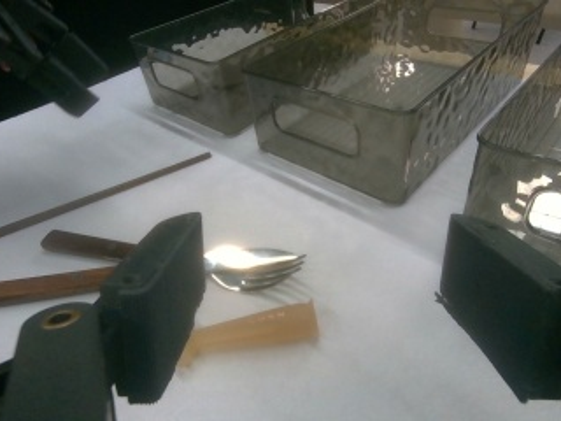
**Would you say pixel (x=127, y=204) or pixel (x=134, y=363) is farther from the camera?**
Pixel (x=127, y=204).

**Find the distance between pixel (x=288, y=316) and the camera. In inches, please. A rough figure will do.**
8 inches.

**Tell me the distance from the camera to pixel (x=314, y=58). In inches, please. A rough figure will do.**
15 inches.

**What is the distance between the camera and pixel (x=279, y=225) (inches)? A rough figure will do.**
11 inches.

**Could you figure out which of pixel (x=316, y=104) and pixel (x=274, y=167) is farther away?**
Pixel (x=274, y=167).

**Distance of pixel (x=316, y=104) relative to pixel (x=127, y=204) (inches)? A rough figure will do.**
7 inches.

**Measure how far pixel (x=288, y=316) and pixel (x=274, y=167) are from each other. In inches, please. A rough figure will do.**
6 inches.

